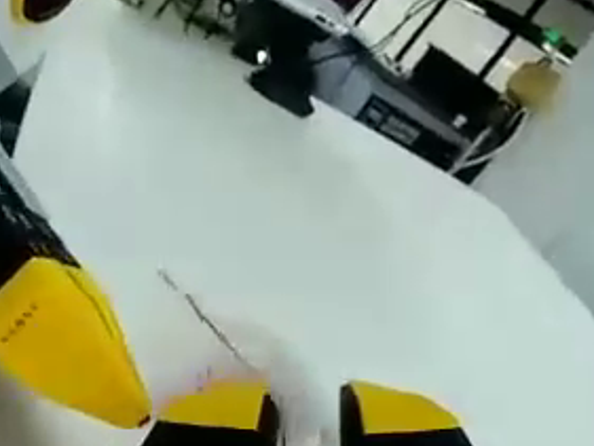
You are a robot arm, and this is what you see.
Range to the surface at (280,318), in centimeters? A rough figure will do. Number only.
26
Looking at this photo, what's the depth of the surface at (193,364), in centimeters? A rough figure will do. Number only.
19
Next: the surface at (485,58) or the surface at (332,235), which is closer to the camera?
surface at (332,235)
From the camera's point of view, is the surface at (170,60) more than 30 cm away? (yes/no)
Yes.
